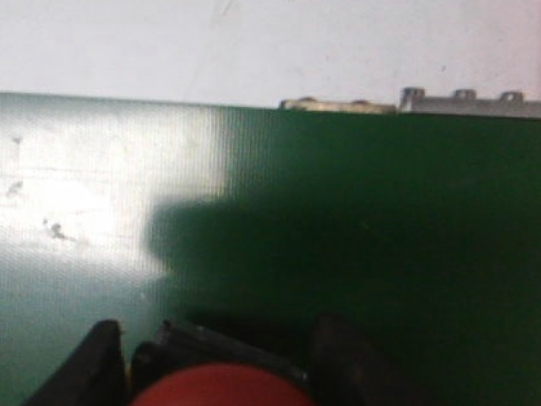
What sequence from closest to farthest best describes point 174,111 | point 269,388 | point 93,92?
point 269,388
point 174,111
point 93,92

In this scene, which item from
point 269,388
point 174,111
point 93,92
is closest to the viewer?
point 269,388

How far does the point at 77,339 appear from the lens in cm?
17.2

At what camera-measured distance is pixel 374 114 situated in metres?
0.183

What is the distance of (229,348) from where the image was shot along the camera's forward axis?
0.462ft

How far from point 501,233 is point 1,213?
14.0 cm

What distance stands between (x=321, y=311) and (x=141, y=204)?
59mm

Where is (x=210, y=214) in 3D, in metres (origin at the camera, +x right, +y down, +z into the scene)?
(-0.017, 0.003, 0.178)

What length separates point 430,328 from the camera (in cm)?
18.1

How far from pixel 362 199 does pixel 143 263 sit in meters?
0.064

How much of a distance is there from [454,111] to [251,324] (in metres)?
0.083

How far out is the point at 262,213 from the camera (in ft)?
0.587

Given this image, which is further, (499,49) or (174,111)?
(499,49)

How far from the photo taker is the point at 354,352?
0.099m

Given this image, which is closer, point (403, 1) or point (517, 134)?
point (517, 134)

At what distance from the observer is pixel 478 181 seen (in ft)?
0.606

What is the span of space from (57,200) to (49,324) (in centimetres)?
3.4

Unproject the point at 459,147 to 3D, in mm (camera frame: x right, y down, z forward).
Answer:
(53, -16, 185)

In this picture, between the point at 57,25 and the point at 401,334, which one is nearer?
the point at 401,334

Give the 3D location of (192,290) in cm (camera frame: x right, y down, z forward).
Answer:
(-2.2, 2.4, 17.6)

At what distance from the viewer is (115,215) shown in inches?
6.89

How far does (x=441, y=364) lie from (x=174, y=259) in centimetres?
7.9

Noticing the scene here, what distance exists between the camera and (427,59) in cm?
25.6
